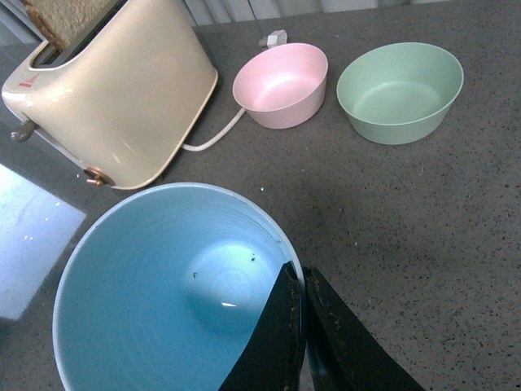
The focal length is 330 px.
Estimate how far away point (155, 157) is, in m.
0.39
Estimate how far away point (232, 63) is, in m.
0.50
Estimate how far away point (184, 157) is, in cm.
42.6
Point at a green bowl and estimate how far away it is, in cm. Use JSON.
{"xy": [396, 91], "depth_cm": 36.4}
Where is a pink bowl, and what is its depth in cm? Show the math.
Location: (279, 87)
Edge pixels: (252, 117), (319, 49)
Size in the image = √((319 - 252)² + (117 - 49)²) = 95 px
Physical size ≈ 11.3 cm
Depth = focal length · physical size / size in the image = 330 · 11.3 / 95 = 39.3 cm
